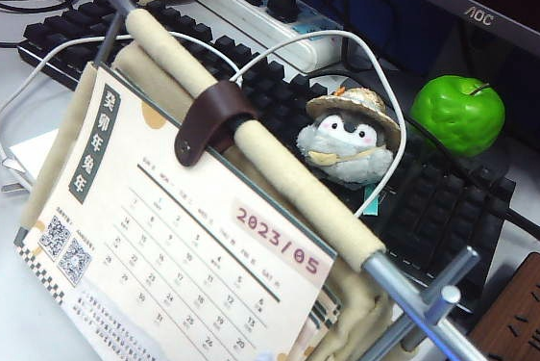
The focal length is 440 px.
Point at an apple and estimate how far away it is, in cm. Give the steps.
Pixel: (460, 109)
Opposite edges: (429, 82), (494, 139)
Apparent span = √((494 - 429)² + (139 - 82)²) = 86 px
Physical span ≈ 7.7 cm
Depth = focal length × physical span / apparent span = 440 × 7.7 / 86 = 39.4 cm
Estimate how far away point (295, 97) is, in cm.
39.4
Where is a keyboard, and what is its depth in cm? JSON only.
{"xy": [432, 215], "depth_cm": 32.7}
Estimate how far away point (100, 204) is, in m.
0.215
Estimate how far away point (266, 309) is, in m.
0.159
